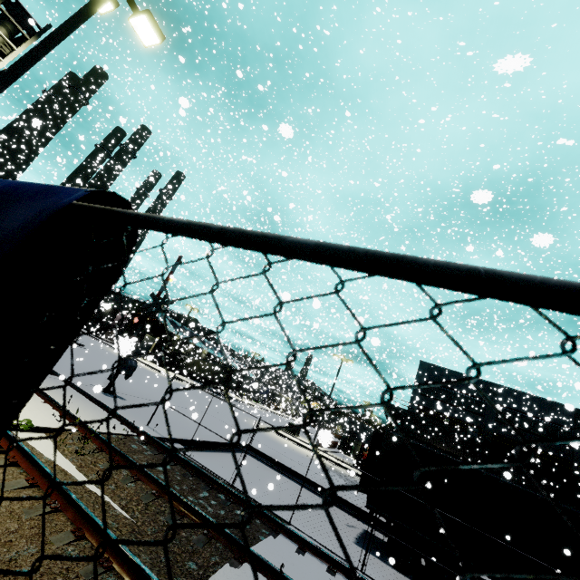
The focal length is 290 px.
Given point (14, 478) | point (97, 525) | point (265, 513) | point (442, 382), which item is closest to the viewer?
point (442, 382)

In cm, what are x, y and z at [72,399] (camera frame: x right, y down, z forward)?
(-749, 377, 1001)

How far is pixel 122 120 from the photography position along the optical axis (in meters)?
6.59

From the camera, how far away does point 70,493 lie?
4.59 metres

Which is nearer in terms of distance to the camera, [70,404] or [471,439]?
[70,404]

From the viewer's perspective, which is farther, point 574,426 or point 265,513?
point 574,426

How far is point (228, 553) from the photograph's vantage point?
5.27 metres

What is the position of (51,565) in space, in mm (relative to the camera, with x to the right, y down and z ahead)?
(-2871, 3307, 3486)

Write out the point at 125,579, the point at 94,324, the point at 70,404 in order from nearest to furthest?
1. the point at 125,579
2. the point at 70,404
3. the point at 94,324

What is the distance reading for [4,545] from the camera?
348 cm

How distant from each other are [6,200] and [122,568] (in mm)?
5101

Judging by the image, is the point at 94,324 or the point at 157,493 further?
the point at 94,324

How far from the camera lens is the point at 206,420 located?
1773 cm

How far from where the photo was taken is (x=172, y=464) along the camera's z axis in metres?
8.29

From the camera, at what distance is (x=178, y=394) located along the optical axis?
83.7 ft

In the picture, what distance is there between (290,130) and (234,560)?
22.1ft

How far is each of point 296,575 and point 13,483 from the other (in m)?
5.22

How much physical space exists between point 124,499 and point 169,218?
7.22 meters

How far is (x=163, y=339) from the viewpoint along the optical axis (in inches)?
2089

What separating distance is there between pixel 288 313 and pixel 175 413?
9.62 m

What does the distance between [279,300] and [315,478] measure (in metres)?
17.9

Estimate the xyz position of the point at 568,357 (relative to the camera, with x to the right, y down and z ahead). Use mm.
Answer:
(334, 81, 347)

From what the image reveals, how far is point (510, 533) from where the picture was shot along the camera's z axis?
899cm
